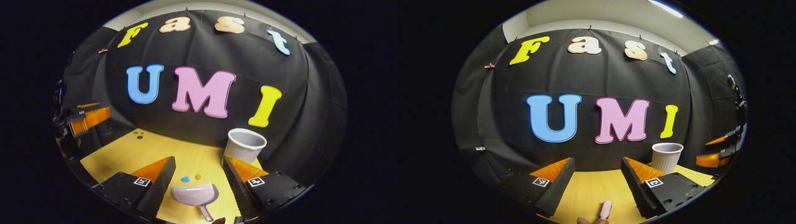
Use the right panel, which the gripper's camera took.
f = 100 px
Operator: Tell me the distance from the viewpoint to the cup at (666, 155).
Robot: 417 millimeters
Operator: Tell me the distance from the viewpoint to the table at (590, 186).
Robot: 453 millimeters
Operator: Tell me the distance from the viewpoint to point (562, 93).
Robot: 498 millimeters
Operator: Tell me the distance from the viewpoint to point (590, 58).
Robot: 510 millimeters
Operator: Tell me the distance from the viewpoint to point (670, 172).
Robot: 412 millimeters
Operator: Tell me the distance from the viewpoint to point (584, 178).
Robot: 549 millimeters
